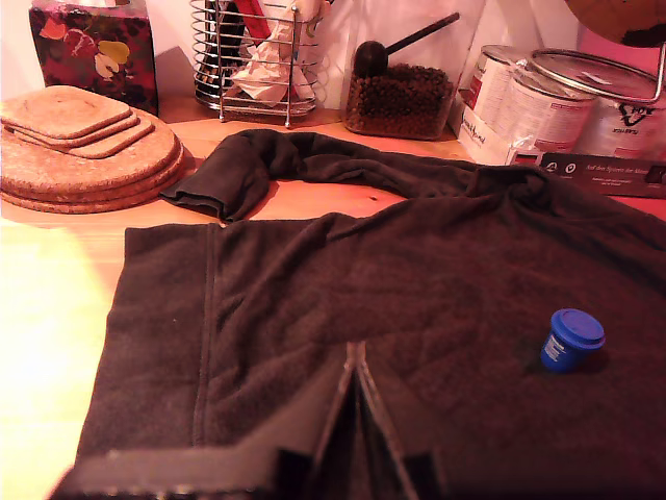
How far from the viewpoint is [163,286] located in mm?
355

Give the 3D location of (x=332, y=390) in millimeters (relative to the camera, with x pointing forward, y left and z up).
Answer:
(99, 1, -29)

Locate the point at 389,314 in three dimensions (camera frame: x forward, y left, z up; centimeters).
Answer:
(36.8, -4.2, -4.7)

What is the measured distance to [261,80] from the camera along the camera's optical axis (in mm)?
587

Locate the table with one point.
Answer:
(52, 302)

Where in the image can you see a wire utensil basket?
(255, 52)

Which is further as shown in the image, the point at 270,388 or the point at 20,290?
the point at 20,290

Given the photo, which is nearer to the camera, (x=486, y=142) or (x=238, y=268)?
(x=238, y=268)

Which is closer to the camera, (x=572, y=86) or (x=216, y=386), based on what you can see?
(x=216, y=386)

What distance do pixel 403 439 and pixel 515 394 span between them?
10.99 inches

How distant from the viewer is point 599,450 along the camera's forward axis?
0.298 m

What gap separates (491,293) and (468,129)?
12.01 inches

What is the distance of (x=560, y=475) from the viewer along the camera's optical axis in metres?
0.054

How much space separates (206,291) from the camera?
35.7 centimetres

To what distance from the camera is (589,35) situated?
64.6 cm

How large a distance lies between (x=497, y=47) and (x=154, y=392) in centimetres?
59.9

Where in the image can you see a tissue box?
(93, 48)

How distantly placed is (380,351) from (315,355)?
4.8 centimetres

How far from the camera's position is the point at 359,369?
11.1cm

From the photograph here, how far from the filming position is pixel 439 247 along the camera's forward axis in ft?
1.463
